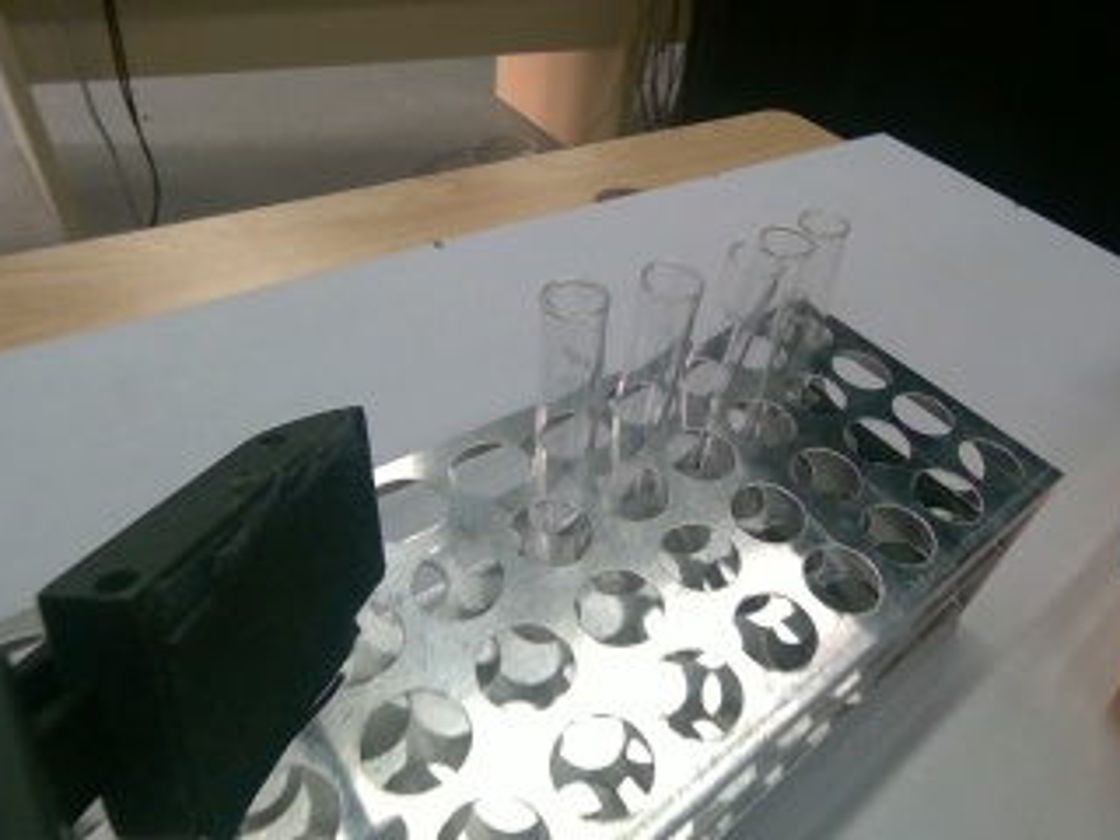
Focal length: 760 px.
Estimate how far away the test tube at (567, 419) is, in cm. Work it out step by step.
Actual size ≈ 1.6 cm
Edge pixels: (538, 417), (601, 422)
Size in pixels = √((601 - 538)² + (422 - 417)²) = 63 px
Distance from the camera = focal length · actual size / size in pixels = 760 · 1.6 / 63 = 19.3 cm
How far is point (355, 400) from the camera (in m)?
0.293
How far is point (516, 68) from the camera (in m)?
2.110
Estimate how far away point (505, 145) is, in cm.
200.9
